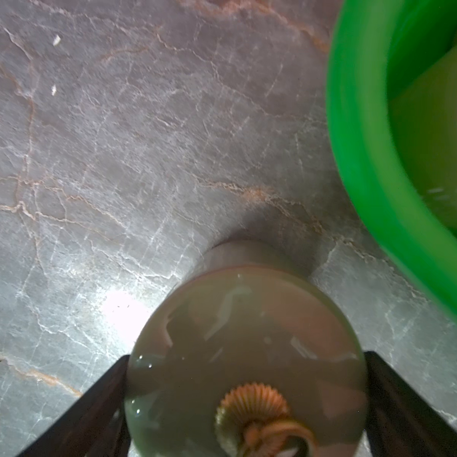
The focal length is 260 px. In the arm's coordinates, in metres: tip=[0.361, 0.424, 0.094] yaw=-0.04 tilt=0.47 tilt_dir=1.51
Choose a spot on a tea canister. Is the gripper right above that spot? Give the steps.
Tea canister: pixel (246, 347)
Spot straight below the gripper: (246, 370)
Error right in the image ≈ -0.001 m
Error up in the image ≈ 0.016 m
Image right, in the arm's axes = (cos(yaw), sin(yaw)) = (cos(-0.04), sin(-0.04)) = (0.999, -0.040)
Image up, in the arm's axes = (-sin(yaw), cos(yaw)) = (0.040, 0.999)
Move = error right × image right + error up × image up = -0.001 × (0.999, -0.040) + 0.016 × (0.040, 0.999) = (0.000, 0.016) m
Goal = tip + move = (0.361, 0.424) + (0.000, 0.016) = (0.361, 0.440) m
Length of the move = √(0.000² + 0.016²) = 0.016 m
Lined up (within 0.02 m)? 0.016 < 0.02, so yes
